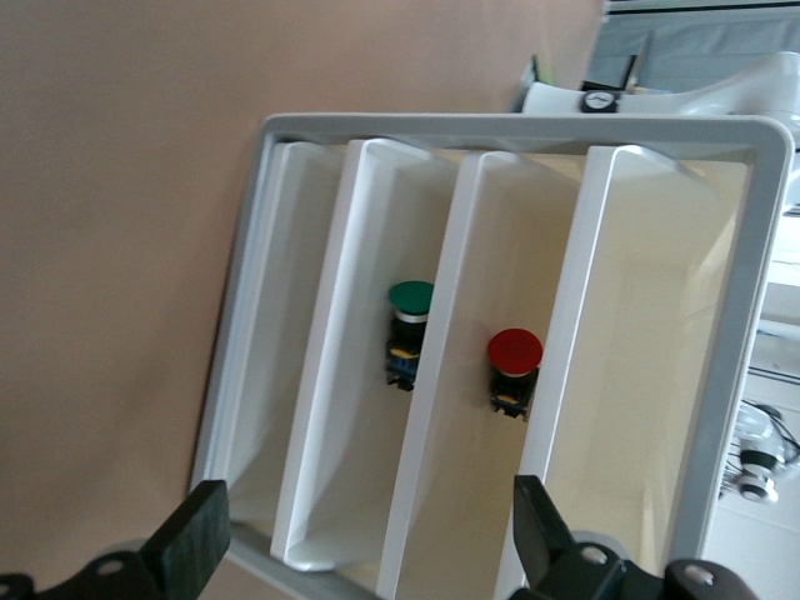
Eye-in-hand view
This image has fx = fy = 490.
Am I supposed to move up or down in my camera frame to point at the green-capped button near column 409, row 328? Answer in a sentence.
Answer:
It's up.
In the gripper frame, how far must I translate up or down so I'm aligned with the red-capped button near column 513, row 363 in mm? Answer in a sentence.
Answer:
I'd say 6 millimetres up.
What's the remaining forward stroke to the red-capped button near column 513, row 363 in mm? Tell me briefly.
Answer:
Roughly 178 millimetres.
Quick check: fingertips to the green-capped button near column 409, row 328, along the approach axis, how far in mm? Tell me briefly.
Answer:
Estimated 179 millimetres.
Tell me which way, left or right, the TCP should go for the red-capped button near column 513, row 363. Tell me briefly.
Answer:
Hmm, right.
